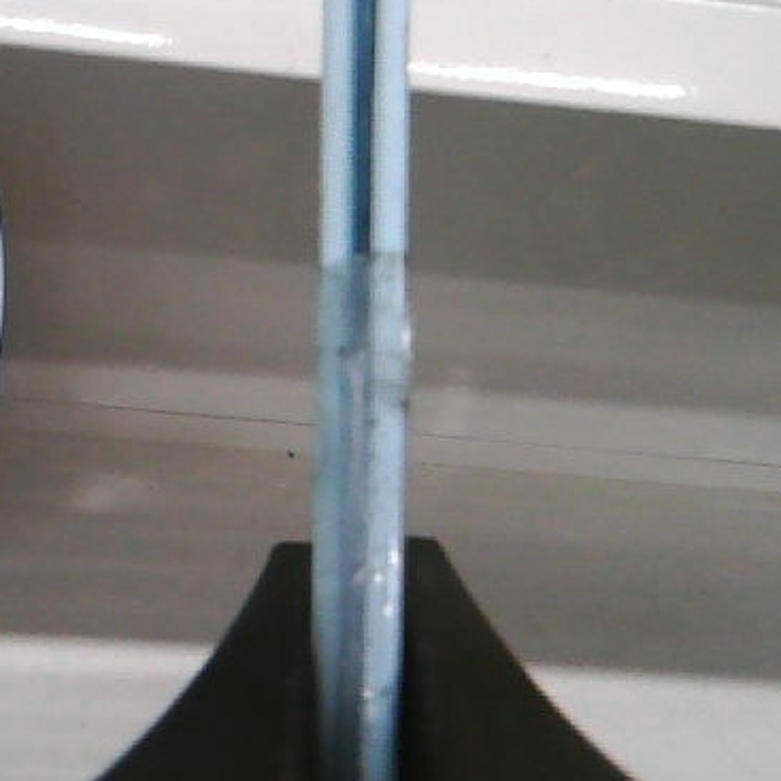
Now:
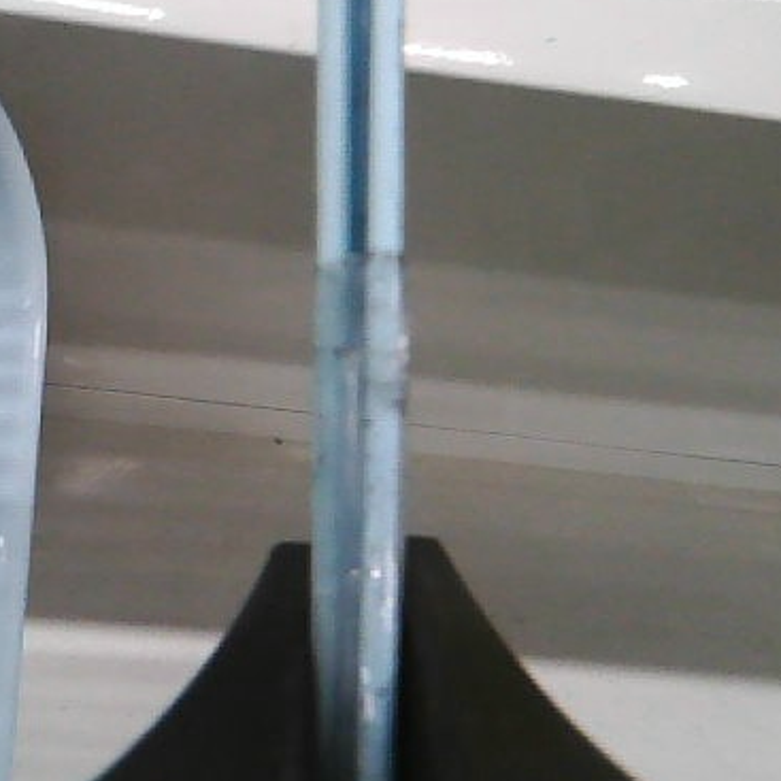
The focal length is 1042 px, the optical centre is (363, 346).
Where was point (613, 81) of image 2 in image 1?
[613, 95]
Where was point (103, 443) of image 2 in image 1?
[118, 462]
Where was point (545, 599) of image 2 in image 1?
[562, 607]
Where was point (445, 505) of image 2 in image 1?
[460, 515]
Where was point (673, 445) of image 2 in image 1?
[687, 450]
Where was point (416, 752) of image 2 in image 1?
on the gripper
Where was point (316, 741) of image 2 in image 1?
on the gripper
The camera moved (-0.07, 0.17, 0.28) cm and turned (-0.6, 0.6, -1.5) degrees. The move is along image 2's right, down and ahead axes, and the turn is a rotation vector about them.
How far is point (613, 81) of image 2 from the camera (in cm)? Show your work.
In image 1: (613, 95)
Lens distortion: small
With the camera's turn undone = (613, 95) rotated by (0.6, -0.6, 1.5) degrees = (609, 91)
Parallax in y = 91 - 81 = 10 px
Pixels from centre = 91 - 346 = -255 px
Depth = (focal length * move down - pixels from centre * move ahead) / parallax = (1042 * 0.17 - (-255) * 0.28) / 10 = (177.14 - (-71.4)) / 10 = 248.54 / 10 = 24.9 cm
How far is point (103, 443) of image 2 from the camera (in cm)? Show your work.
In image 1: (118, 462)
Lens distortion: small
With the camera's turn undone = (118, 462) rotated by (0.6, -0.6, 1.5) degrees = (104, 445)
Parallax in y = 445 - 443 = 2 px, too small to triangulate
Depth by eye: about 59.1 cm
